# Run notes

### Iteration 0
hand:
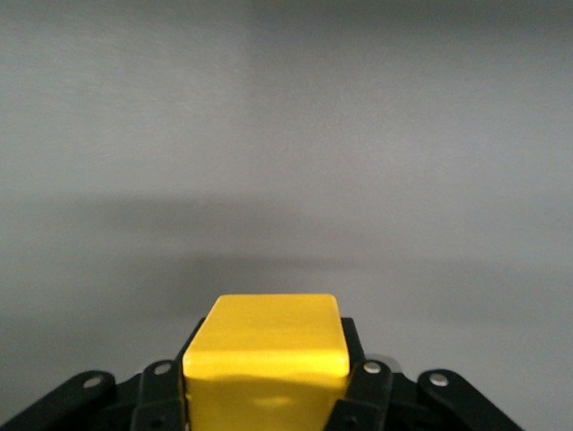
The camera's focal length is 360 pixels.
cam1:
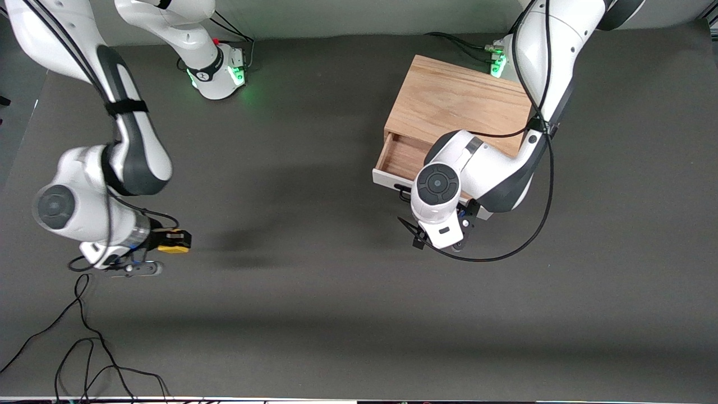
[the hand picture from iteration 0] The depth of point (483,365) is 34.8 cm.

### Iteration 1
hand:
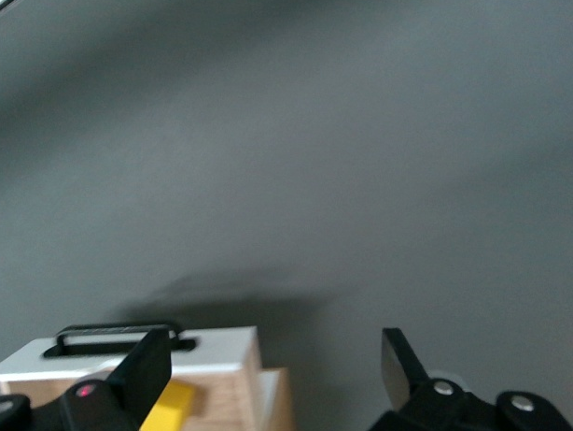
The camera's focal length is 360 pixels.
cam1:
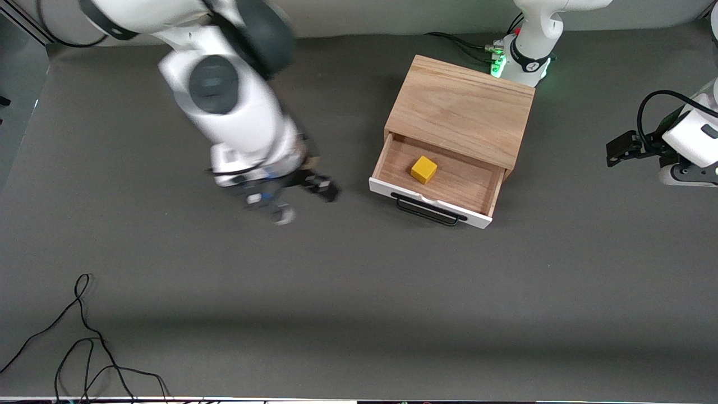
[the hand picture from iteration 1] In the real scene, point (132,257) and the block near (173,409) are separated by 23.9 cm, point to point.
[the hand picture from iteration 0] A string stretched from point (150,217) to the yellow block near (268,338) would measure 24.2 cm.
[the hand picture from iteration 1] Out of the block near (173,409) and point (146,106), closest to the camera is the block near (173,409).
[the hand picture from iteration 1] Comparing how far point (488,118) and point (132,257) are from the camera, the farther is point (132,257).
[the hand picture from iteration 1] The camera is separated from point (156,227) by 55.2 cm.
